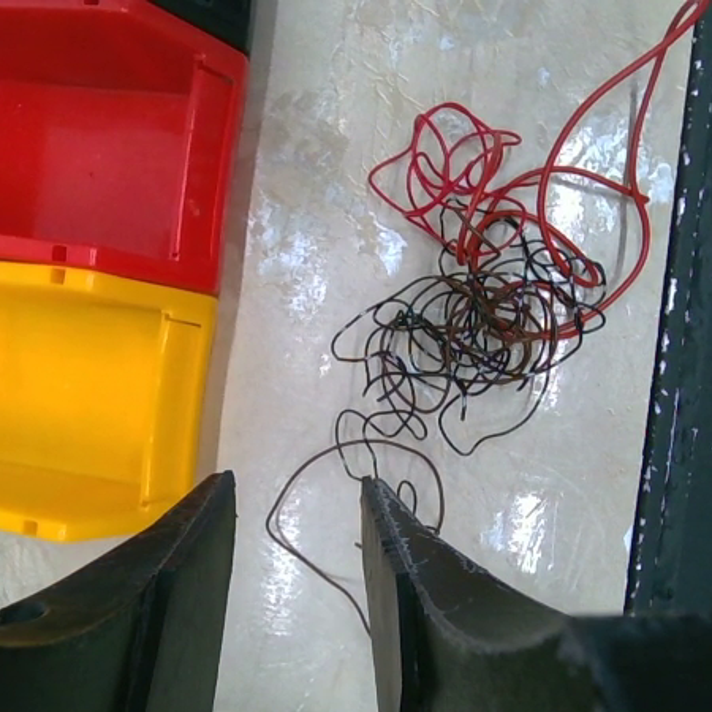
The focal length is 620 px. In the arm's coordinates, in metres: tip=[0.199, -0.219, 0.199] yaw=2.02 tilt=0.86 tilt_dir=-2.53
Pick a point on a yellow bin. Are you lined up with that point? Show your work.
Yellow bin: pixel (8, 396)
Where the gripper would land if lowered straight down: (370, 431)
Gap right in the image ≈ -0.210 m
Gap up in the image ≈ 0.017 m
Image right, in the arm's axes = (cos(yaw), sin(yaw)) = (cos(2.02), sin(2.02)) = (-0.434, 0.901)
Image up, in the arm's axes = (-sin(yaw), cos(yaw)) = (-0.901, -0.434)
Move = gap right × image right + gap up × image up = -0.210 × (-0.434, 0.901) + 0.017 × (-0.901, -0.434) = (0.076, -0.197) m
Target = tip + move = (0.199, -0.219) + (0.076, -0.197) = (0.275, -0.416) m
Length of the move = √(0.076² + (-0.197)²) = 0.211 m
Lined up (within 0.02 m)? 0.211 ≥ 0.02, so no
